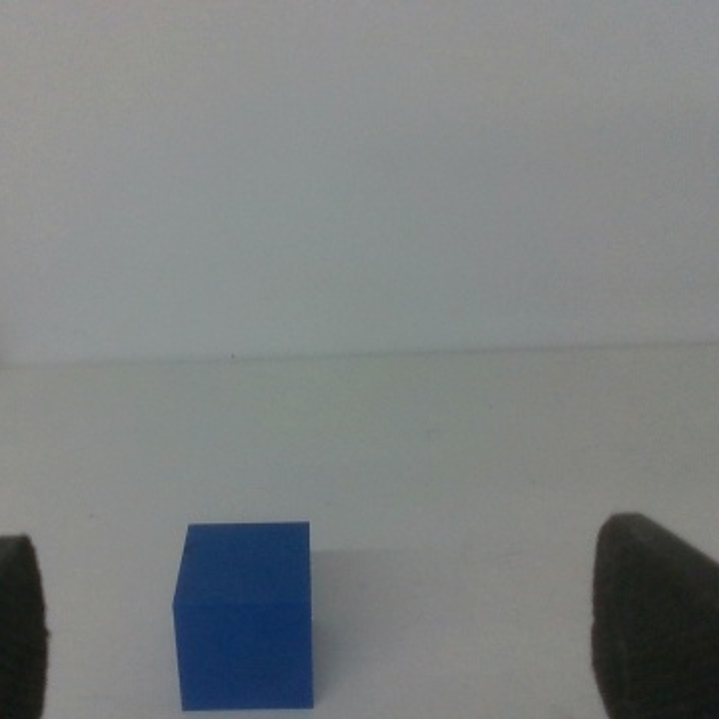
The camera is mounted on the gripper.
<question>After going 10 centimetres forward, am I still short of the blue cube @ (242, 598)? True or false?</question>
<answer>true</answer>
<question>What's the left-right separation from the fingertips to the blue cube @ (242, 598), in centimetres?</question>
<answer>2.3 centimetres to the left, roughly.</answer>
